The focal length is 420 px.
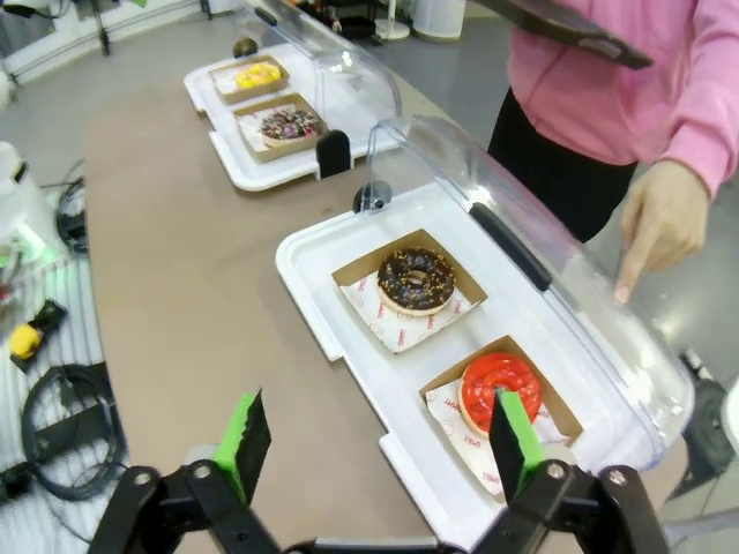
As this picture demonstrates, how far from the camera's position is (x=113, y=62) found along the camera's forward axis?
2775mm

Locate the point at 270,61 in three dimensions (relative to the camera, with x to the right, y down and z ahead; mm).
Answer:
(-216, -489, 806)

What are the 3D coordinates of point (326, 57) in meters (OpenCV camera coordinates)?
(-0.060, -0.311, 0.510)

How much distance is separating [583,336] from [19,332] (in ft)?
2.771

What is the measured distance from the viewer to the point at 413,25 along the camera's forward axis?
309.1 centimetres

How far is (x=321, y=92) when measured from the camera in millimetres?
533

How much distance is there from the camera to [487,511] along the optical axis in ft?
1.218

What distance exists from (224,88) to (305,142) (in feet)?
0.971

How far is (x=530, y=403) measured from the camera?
405mm

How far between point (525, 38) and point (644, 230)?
464mm

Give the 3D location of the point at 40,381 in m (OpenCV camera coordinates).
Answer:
(-0.560, 0.162, 0.543)

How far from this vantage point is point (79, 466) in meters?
0.490

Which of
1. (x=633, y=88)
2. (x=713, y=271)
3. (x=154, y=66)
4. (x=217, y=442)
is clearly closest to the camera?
(x=217, y=442)

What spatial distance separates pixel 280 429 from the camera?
419 millimetres

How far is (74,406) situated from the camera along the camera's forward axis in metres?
0.534

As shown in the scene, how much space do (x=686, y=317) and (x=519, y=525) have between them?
2201mm

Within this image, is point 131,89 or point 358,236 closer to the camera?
point 358,236

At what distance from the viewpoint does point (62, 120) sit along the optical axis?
229.2cm

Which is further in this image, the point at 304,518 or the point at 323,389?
the point at 323,389

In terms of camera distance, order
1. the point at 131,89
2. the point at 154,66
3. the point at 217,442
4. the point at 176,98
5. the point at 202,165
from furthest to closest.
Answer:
the point at 154,66
the point at 131,89
the point at 176,98
the point at 202,165
the point at 217,442

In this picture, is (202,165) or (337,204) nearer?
(337,204)

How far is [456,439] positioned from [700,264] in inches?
90.51

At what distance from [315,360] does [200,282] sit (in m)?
0.190
